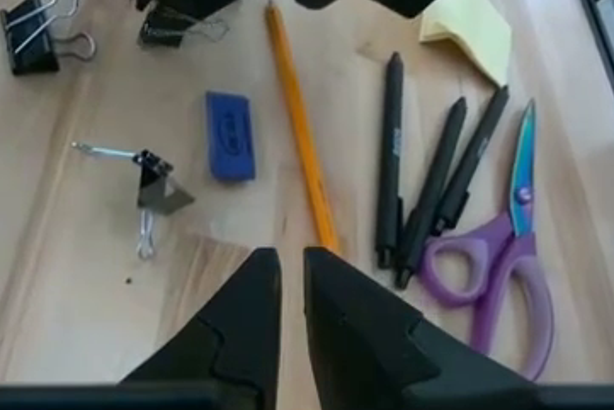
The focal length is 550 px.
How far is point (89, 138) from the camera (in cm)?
23.7
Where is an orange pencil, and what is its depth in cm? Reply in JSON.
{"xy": [300, 119], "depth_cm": 28.3}
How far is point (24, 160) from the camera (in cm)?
22.1
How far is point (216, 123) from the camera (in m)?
0.26
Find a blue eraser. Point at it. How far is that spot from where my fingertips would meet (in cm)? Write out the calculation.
Where the fingertips would meet: at (294, 272), depth ≈ 11.0 cm
Blue eraser: at (230, 135), depth ≈ 25.9 cm
Forward = object depth - fingertip depth = 25.9 - 11.0 = 14.9 cm
Right of the fingertips ≈ -1.6 cm
Down from the fingertips ≈ -3.8 cm
Distance = √(forward² + right² + down²) = √(14.9² + (-1.6)² + (-3.8)²) = 15.5 cm
